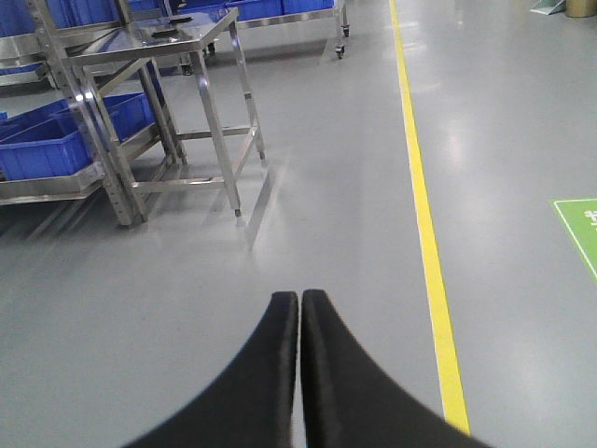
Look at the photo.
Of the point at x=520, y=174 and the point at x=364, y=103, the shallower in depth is the point at x=520, y=174.
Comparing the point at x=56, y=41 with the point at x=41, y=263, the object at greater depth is the point at x=41, y=263.
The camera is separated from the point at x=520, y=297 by 143 centimetres.
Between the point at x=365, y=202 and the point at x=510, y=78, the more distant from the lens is the point at x=510, y=78.
